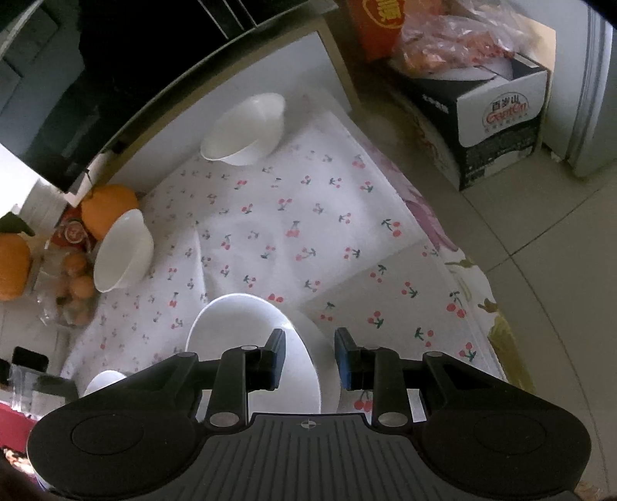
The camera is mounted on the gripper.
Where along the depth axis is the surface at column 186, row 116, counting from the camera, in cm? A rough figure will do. The camera is 36cm from the surface at column 186, row 116.
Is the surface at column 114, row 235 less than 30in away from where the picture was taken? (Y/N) Y.
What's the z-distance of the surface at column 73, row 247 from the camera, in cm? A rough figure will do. 35cm from the camera.
